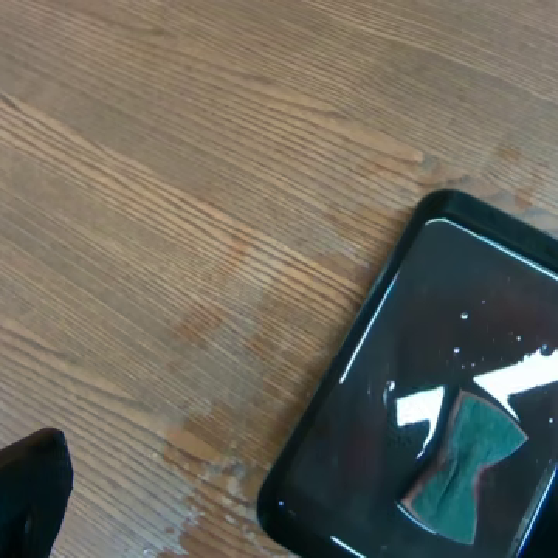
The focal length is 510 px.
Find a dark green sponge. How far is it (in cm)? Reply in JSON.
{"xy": [484, 434], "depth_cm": 36.3}
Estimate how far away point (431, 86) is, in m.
0.424
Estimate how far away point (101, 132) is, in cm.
43.7
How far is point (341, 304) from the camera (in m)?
0.392
